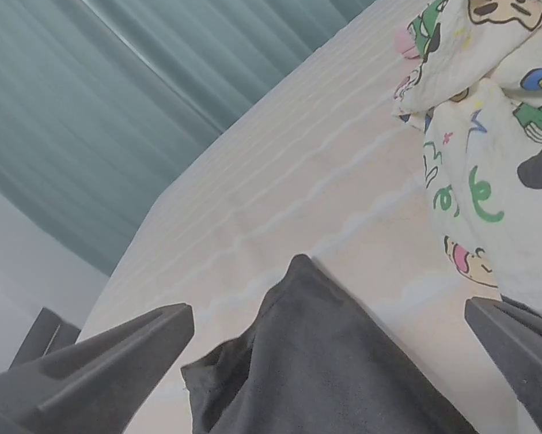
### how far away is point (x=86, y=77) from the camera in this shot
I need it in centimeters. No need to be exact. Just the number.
136

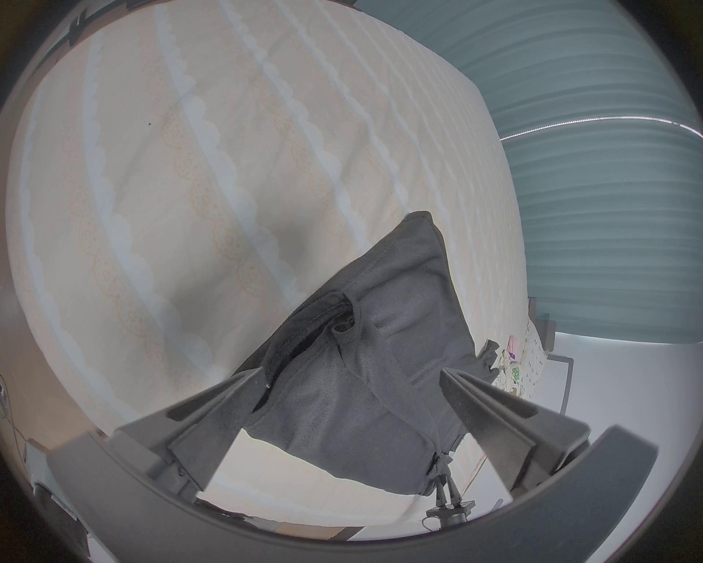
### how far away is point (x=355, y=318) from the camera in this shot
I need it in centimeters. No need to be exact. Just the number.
14

